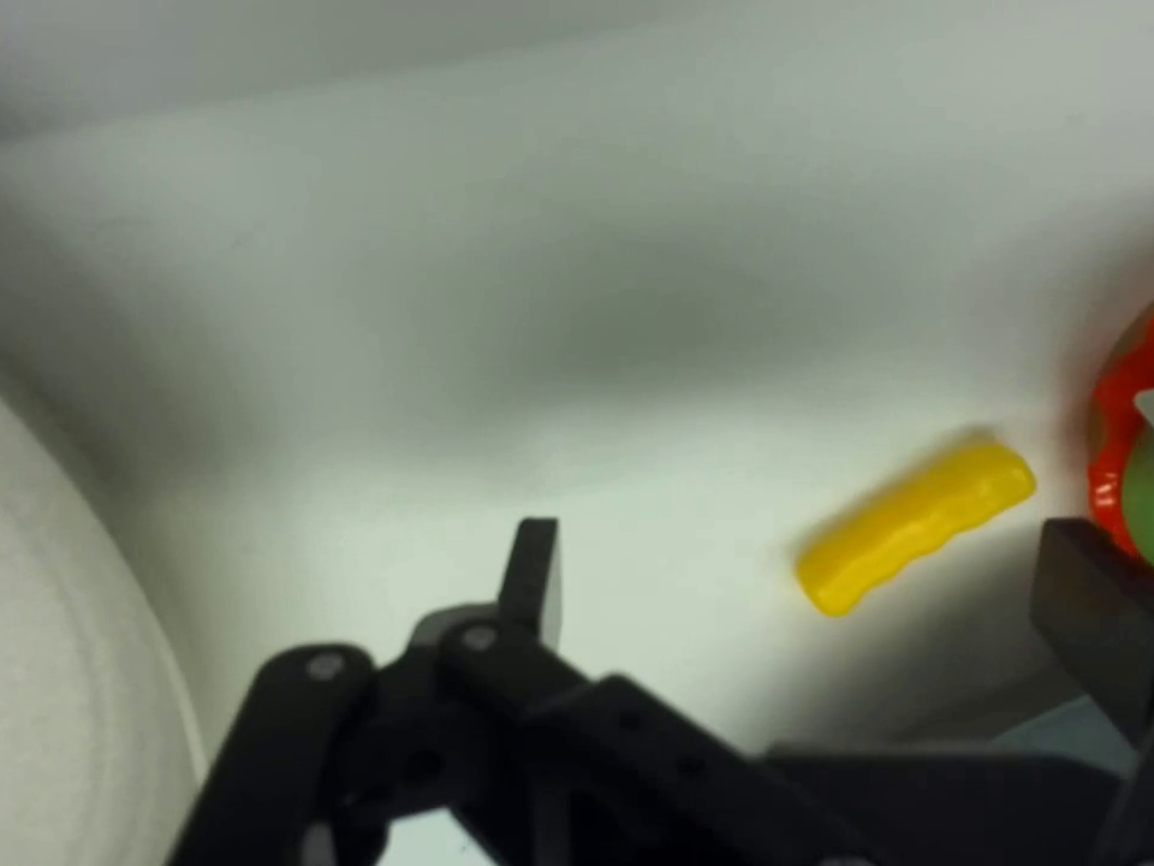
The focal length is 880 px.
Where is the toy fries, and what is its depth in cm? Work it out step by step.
Position in the image: (915, 527)
Edges: (805, 590), (1018, 456)
Size in the image = sqrt((1018 - 805)^2 + (590 - 456)^2) = 252 px
True size: about 5.3 cm
Depth = focal length * true size / size in the image = 880 * 5.3 / 252 = 18.5 cm
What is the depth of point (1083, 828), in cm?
8.5
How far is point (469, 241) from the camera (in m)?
0.17
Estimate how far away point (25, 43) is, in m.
0.15
